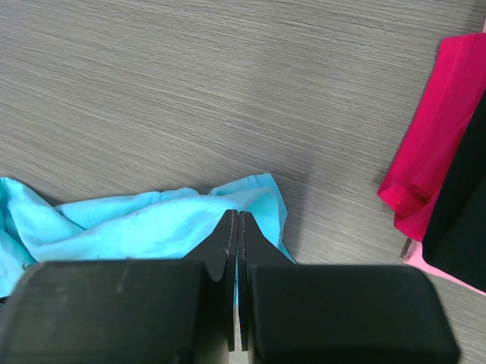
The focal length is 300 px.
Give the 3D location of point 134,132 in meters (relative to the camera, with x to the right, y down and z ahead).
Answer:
(-0.123, -0.056, 0.334)

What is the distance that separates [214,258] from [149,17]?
1.083 ft

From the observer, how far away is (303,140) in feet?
0.93

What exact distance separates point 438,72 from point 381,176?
9.6cm

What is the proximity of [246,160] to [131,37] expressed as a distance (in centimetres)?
19.4

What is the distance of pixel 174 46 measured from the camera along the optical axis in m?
0.32

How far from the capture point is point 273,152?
0.29m

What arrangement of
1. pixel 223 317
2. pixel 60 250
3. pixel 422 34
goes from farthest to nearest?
pixel 60 250, pixel 422 34, pixel 223 317

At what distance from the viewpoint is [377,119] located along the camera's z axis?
0.26 meters

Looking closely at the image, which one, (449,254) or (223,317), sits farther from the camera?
(449,254)

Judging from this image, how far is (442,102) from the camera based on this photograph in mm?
236

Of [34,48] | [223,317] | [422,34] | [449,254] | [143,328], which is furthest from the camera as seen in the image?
[34,48]

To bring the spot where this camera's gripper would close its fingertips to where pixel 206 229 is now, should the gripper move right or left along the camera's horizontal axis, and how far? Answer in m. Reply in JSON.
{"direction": "left", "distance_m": 0.034}

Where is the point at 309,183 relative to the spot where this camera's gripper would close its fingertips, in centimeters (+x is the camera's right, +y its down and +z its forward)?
(6.5, -1.6, 13.3)

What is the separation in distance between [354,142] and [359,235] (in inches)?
3.34

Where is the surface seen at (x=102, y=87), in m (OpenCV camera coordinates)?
(-0.165, -0.110, 0.344)

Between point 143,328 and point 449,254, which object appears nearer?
point 143,328

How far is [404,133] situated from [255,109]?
0.14 meters

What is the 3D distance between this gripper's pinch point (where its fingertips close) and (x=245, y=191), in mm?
136

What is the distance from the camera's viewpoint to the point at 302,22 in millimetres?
280

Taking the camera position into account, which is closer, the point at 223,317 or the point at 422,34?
the point at 223,317

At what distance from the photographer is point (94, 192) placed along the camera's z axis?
351 millimetres

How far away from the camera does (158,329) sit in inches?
1.20

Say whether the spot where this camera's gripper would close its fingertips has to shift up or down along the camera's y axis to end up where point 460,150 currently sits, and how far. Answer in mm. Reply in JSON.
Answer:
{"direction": "up", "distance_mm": 39}

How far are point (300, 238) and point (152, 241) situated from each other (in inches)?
6.10

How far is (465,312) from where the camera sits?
24.8cm

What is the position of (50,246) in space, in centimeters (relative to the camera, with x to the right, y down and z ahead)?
(-21.7, 7.3, 33.0)
